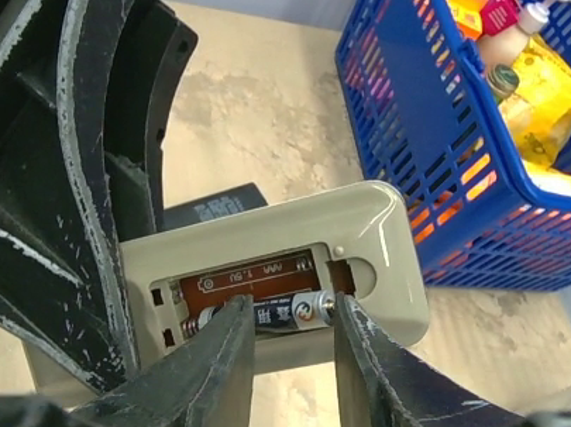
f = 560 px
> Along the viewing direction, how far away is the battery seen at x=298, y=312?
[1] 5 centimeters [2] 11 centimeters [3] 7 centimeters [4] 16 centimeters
[4] 16 centimeters
